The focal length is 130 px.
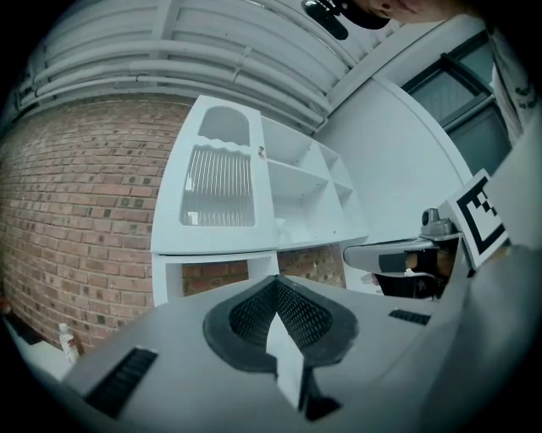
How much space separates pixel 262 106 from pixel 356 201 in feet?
3.830

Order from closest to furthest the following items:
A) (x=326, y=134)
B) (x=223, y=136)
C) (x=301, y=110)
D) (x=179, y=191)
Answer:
1. (x=179, y=191)
2. (x=223, y=136)
3. (x=301, y=110)
4. (x=326, y=134)

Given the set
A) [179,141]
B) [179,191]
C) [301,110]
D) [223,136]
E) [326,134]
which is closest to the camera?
[179,191]

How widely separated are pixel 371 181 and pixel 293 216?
791 millimetres

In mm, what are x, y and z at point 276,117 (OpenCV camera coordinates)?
(31, -1006, 1127)

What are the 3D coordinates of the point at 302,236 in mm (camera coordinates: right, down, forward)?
(169, 120, 720)

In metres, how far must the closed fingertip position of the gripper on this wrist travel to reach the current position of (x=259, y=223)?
0.228

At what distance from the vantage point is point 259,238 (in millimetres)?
318

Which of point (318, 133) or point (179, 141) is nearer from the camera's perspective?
point (179, 141)

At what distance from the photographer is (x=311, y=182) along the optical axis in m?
0.630

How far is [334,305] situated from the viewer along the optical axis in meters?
0.059

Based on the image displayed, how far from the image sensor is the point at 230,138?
38.9 centimetres

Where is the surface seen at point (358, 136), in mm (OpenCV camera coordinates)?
(816, -760, 978)

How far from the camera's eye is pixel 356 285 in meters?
0.719

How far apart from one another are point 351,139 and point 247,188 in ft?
4.228

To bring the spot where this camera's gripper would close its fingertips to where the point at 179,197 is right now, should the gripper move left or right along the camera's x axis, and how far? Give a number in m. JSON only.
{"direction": "left", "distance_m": 0.219}

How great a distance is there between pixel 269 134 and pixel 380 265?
758 mm

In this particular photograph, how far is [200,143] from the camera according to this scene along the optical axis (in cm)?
31.8

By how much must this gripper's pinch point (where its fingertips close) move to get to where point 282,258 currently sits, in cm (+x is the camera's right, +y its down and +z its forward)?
(4.1, 18.1, 56.5)

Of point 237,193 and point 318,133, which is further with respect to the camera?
point 318,133

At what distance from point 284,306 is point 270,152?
0.847 metres

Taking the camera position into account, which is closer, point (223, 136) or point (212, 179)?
point (212, 179)

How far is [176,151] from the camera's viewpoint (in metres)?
0.273

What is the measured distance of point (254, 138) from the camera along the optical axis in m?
0.437

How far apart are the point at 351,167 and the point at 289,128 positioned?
2.586 feet

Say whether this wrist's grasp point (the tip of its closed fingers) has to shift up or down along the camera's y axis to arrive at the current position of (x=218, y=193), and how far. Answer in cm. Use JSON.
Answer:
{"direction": "up", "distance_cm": 11.1}

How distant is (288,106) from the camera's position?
0.992m
